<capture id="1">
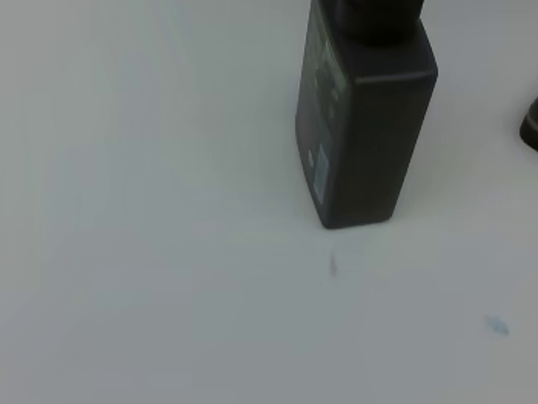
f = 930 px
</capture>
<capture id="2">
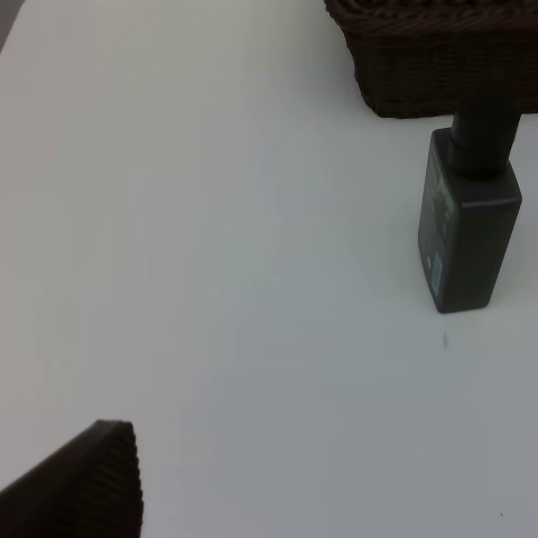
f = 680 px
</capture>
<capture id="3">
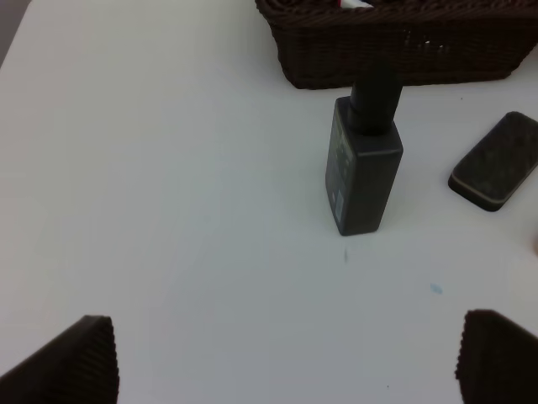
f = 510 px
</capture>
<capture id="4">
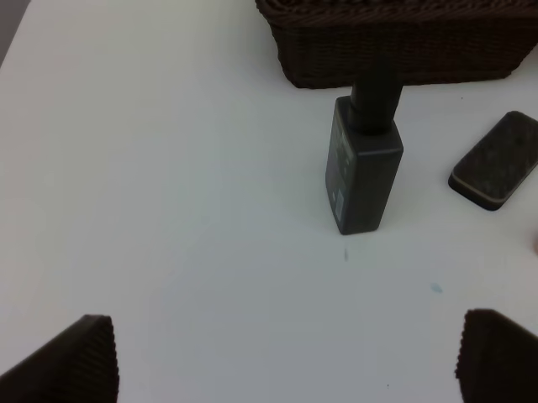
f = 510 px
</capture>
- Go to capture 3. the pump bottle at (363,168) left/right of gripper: Right.
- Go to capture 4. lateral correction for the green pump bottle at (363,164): 0.058 metres right.
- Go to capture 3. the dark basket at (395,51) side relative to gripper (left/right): Right.
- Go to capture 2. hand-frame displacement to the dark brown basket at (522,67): 0.119 metres right, 0.021 metres up, 0.390 metres forward.
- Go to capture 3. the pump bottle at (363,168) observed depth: 0.344 metres.
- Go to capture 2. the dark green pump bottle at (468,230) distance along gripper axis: 0.227 metres.
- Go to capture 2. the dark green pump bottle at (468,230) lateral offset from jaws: 0.059 metres right.
